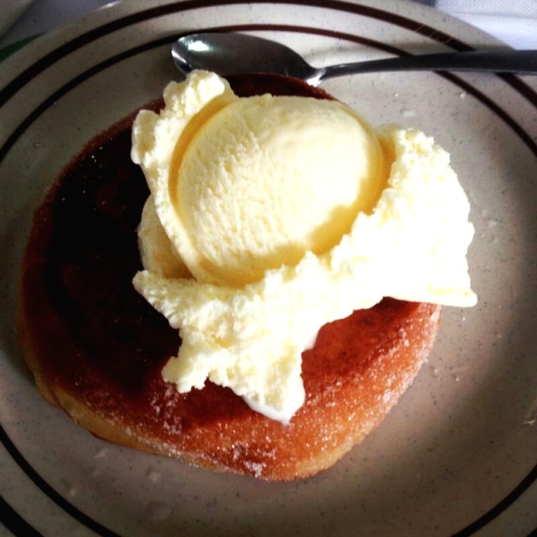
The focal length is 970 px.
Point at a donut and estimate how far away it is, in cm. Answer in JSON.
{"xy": [134, 341], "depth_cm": 27.5}
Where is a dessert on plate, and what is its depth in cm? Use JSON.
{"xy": [243, 276], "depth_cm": 26.3}
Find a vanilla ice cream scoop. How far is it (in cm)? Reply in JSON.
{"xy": [285, 230], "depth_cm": 25.9}
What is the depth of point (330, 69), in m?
0.354
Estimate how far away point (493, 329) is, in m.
0.322
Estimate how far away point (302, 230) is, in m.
0.258
